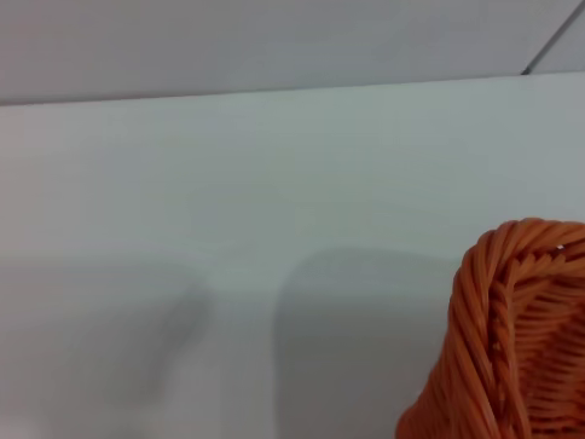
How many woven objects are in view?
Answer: There is one woven object in view.
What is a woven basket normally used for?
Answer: It is normally used for holding, storing or carrying things.
Is the point at (349, 78) located more distant from the camera compared to the orange basket at (548, 362)? Reply YES or NO.
Answer: YES.
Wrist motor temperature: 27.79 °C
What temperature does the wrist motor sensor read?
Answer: 27.79 °C
If you stretched a string from the spot at (149, 192) straight to the orange basket at (548, 362), how long would it be?
Answer: 17 cm.
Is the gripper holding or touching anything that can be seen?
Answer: No, nothing can be seen in a gripper's grasp, and no gripper fingers are in view.
